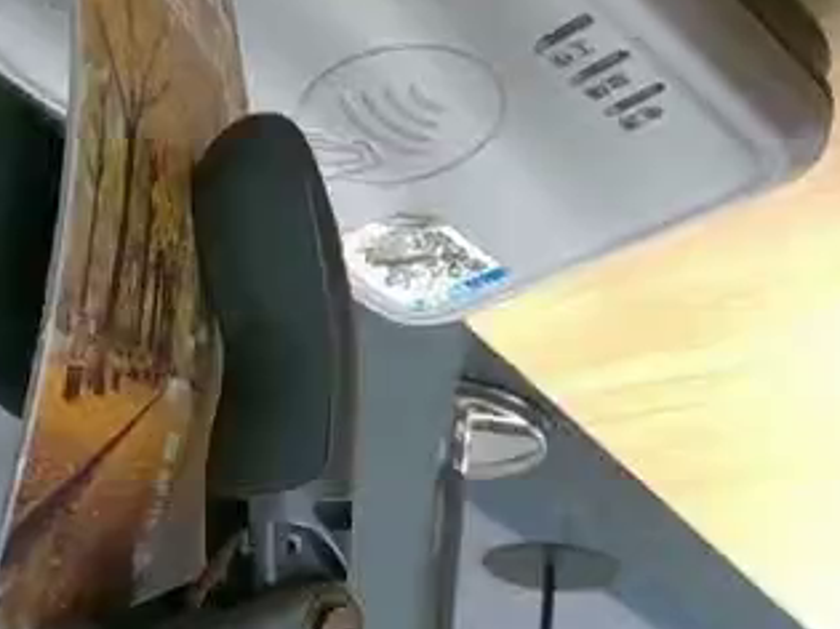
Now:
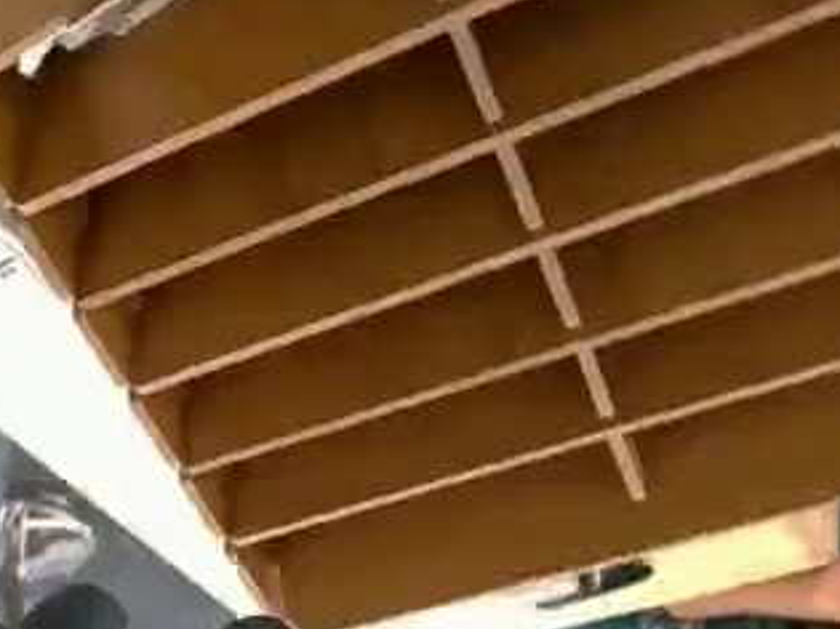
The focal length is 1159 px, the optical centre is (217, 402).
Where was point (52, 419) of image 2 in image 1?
[617, 384]
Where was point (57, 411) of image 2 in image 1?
[630, 373]
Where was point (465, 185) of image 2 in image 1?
out of view
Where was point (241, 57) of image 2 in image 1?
out of view
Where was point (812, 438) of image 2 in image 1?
out of view
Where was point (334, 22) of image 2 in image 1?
out of view
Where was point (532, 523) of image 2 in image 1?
out of view
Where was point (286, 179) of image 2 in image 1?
out of view
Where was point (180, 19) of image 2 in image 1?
out of view
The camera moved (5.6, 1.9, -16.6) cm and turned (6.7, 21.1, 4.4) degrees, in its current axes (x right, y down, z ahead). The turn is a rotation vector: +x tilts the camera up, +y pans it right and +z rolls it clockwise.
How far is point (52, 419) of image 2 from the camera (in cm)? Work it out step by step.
Same point in image 1: (617, 384)
Lens distortion: small
Corrected for the turn = (617, 384) rotated by (-6.7, -21.1, -4.4) degrees = (179, 505)
Parallax in x = 179 − 52 = 127 px
Pixels from centre = 179 − 217 = -38 px
Depth = (focal length × move right − pixels from centre × move ahead) ÷ parallax = (1159 × 5.6 − (-38) × (-16.6)) ÷ 127 = (6490.4 − 630.8) ÷ 127 = 5859.6 ÷ 127 = 46.1 cm
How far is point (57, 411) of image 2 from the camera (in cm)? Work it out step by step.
Same point in image 1: (630, 373)
Lens distortion: small
Corrected for the turn = (630, 373) rotated by (-6.7, -21.1, -4.4) degrees = (189, 494)
Parallax in x = 189 − 57 = 132 px
Pixels from centre = 189 − 217 = -28 px
Depth = (focal length × move right − pixels from centre × move ahead) ÷ parallax = (1159 × 5.6 − (-28) × (-16.6)) ÷ 132 = (6490.4 − 464.8) ÷ 132 = 6025.6 ÷ 132 = 45.6 cm
